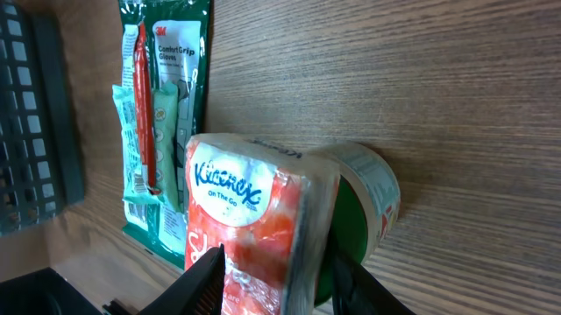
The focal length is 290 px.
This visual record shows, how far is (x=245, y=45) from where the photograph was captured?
22.3 centimetres

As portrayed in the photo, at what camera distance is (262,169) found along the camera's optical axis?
0.088m

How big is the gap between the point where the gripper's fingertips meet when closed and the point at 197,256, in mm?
33

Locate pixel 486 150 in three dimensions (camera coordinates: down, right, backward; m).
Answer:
(-0.004, 0.104, -0.141)

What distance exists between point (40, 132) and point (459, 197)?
0.553 meters

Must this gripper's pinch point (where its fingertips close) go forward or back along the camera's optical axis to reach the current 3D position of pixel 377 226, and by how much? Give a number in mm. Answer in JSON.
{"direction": "forward", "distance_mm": 36}

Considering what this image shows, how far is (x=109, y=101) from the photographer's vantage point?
0.381 metres

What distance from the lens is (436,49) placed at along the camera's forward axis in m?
0.146

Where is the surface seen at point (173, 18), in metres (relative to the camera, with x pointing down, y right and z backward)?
(-0.126, -0.095, -0.256)

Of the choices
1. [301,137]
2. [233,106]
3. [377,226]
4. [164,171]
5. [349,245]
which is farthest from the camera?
[164,171]

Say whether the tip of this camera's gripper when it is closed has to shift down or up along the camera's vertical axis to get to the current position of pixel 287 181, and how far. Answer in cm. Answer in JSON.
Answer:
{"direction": "up", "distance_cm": 2.8}

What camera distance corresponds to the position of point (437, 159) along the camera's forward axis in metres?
0.154

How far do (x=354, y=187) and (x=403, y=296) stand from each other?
0.104 meters

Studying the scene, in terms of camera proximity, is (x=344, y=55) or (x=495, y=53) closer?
(x=495, y=53)

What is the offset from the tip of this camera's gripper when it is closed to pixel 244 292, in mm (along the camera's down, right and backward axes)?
(11, -11, -2)

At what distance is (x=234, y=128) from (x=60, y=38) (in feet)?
1.354

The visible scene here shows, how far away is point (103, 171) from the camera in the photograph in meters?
0.432

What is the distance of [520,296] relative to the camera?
0.142 meters

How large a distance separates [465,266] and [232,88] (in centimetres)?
20.2

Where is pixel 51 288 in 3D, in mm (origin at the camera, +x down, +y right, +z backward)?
(566, -975, -1212)

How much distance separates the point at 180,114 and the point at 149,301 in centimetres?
30.7

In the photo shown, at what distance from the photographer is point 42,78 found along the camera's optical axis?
448mm

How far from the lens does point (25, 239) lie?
27.56 inches

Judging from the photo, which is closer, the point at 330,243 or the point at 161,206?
the point at 330,243

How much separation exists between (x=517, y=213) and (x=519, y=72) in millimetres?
68

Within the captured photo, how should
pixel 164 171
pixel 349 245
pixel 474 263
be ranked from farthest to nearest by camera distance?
pixel 164 171
pixel 474 263
pixel 349 245

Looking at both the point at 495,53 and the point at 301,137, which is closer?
the point at 495,53
